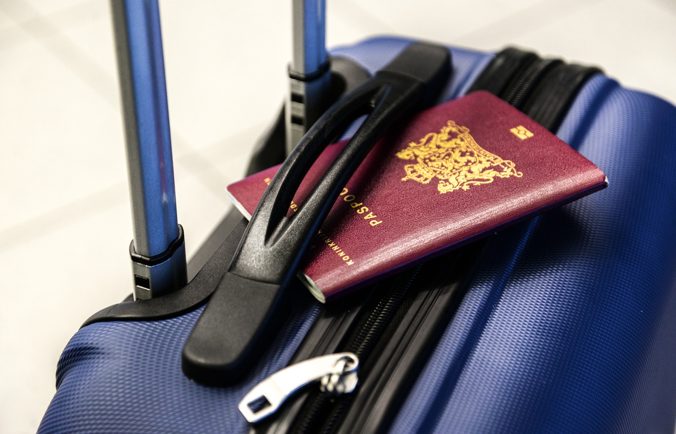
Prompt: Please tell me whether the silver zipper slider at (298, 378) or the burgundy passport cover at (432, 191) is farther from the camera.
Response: The burgundy passport cover.

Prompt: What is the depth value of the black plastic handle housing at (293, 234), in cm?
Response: 33.6 centimetres.

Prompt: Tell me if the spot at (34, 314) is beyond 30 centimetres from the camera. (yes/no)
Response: Yes.

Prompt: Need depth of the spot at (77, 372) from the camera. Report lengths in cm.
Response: 33.0 centimetres.

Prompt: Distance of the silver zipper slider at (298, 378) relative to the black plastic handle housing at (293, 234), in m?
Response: 0.052 metres.

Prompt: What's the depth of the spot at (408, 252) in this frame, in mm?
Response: 338 millimetres.

